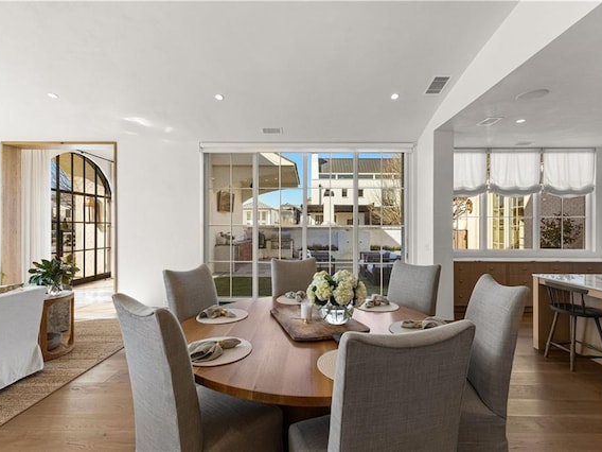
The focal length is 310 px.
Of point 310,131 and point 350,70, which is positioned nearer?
point 350,70

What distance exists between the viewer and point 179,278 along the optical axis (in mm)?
2184

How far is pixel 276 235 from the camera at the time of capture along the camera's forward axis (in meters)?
4.95

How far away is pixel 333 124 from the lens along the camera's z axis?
4258mm

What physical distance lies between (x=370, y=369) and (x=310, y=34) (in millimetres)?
2919

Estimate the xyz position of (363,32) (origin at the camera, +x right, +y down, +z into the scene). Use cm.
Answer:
(56, -173, 278)

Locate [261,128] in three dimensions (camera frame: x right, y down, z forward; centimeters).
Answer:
(-55, -137, 439)

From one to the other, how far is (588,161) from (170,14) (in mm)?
6317

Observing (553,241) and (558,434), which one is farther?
(553,241)

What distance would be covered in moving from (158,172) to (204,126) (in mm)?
1048

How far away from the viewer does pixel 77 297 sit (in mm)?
5687

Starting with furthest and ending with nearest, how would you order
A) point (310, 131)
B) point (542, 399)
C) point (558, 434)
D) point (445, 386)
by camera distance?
point (310, 131)
point (542, 399)
point (558, 434)
point (445, 386)

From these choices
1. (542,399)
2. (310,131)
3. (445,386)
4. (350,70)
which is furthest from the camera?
(310,131)

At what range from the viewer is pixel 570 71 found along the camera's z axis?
2515 millimetres

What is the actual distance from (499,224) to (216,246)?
4674mm

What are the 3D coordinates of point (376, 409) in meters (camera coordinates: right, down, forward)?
(0.22, 0.52, 0.89)

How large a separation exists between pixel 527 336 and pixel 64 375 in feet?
15.7

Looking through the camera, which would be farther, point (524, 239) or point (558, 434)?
point (524, 239)

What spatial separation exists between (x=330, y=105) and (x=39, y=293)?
349cm

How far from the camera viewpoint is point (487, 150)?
5039 millimetres

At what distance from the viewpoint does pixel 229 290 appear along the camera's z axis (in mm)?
4990

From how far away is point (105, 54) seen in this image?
10.3ft

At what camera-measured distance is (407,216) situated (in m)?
4.81
